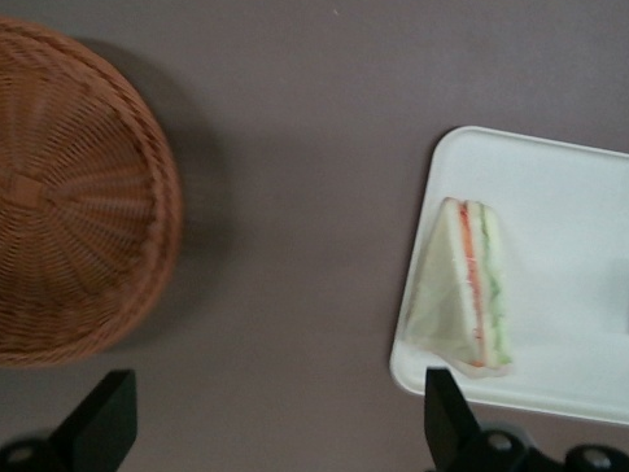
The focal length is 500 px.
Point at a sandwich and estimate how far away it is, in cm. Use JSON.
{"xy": [464, 289], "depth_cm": 45.7}
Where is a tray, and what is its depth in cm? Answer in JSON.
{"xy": [582, 206], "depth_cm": 47.1}
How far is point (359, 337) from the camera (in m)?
0.48
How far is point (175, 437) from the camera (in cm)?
49.3
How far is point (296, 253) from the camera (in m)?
0.47
